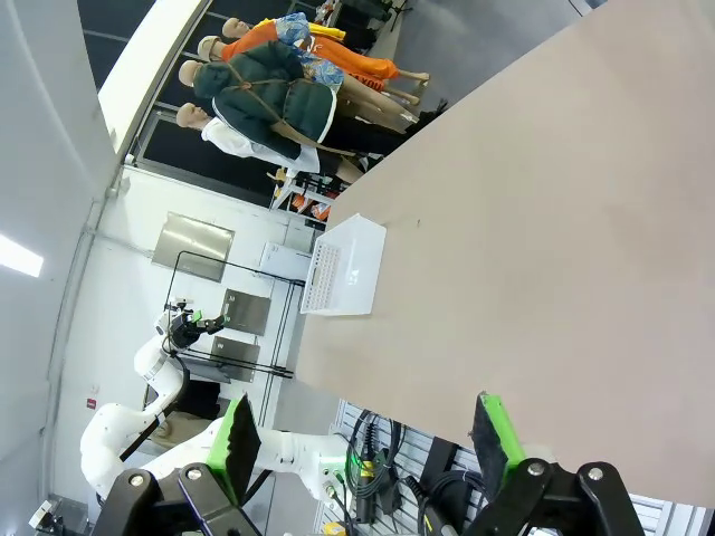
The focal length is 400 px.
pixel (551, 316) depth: 0.42 metres
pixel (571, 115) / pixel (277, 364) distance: 4.12 metres
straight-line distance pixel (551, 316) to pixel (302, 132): 1.94 metres
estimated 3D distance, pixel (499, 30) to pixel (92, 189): 3.71 metres
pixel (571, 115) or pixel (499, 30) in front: Pixel (571, 115)
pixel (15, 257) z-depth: 2.07 metres
